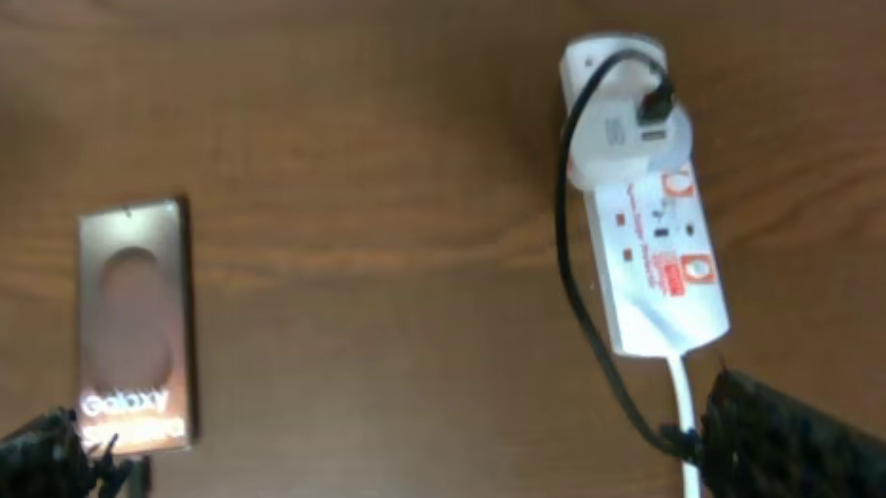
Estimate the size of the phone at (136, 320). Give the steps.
True size ≈ 15.9 cm
Edge pixels: (136, 205), (136, 453)
Size in the image = 453 - 205 = 248 px
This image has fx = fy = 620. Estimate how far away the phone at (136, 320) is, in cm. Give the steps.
Depth = focal length * true size / size in the image = 620 * 15.9 / 248 = 39.8 cm
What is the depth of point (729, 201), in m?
0.390
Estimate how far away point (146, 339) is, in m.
0.393
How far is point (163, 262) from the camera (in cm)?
40.5
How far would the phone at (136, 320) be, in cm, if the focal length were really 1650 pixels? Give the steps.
Depth = focal length * true size / size in the image = 1650 * 15.9 / 248 = 105.8 cm
